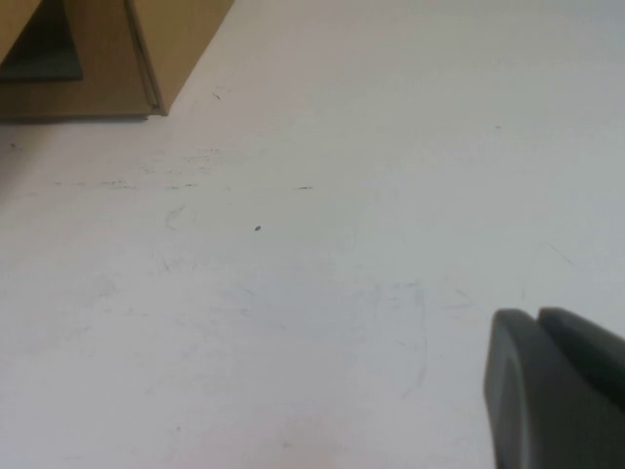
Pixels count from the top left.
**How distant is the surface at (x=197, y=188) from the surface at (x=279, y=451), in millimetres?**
121 mm

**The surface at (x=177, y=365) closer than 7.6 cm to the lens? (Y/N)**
N

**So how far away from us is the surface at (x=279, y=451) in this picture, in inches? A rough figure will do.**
6 in

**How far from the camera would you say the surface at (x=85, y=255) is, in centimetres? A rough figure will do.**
22 cm

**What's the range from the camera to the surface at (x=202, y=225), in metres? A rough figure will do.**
0.23 m

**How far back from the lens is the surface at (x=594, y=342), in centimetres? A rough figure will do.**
9 cm

